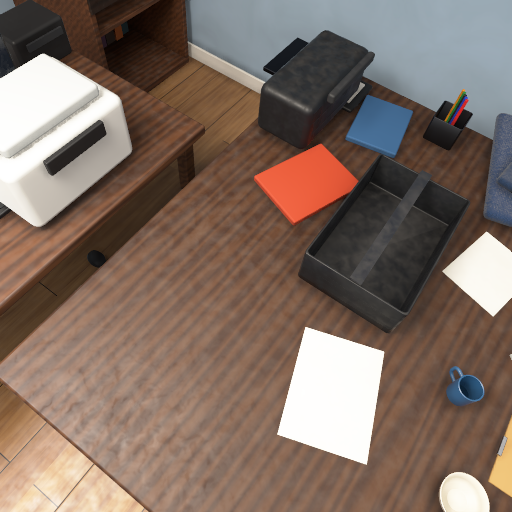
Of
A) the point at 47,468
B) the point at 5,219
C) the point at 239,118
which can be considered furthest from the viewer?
the point at 239,118

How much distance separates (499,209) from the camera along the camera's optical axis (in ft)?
5.414

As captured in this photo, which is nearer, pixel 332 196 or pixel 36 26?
pixel 332 196

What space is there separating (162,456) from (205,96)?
8.022 ft

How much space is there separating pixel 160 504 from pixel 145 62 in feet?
9.258

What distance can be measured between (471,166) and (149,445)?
1618 mm

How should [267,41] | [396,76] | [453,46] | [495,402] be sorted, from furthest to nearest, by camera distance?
[267,41] → [396,76] → [453,46] → [495,402]

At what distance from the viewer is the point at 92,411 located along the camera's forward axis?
1228 mm

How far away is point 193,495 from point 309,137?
4.287 feet

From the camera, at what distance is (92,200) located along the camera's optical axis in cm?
161.5

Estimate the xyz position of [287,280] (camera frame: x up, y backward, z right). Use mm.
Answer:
(-84, -1485, 107)

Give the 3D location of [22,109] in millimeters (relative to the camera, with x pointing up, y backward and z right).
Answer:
(451, -1342, -719)

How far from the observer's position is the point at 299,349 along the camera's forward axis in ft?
4.473

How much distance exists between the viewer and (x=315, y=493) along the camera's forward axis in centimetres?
116.7

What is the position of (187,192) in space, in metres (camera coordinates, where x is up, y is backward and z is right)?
(0.239, -1.642, -0.258)

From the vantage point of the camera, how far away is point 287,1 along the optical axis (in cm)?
246.0

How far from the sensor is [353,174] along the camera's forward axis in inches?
68.91

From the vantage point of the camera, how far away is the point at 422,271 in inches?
60.35

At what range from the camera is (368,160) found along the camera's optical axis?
5.890ft

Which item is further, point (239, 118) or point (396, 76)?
point (239, 118)

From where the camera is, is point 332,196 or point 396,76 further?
point 396,76

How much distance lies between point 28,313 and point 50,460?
69.8cm

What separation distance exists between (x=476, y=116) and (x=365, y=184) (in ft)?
3.479
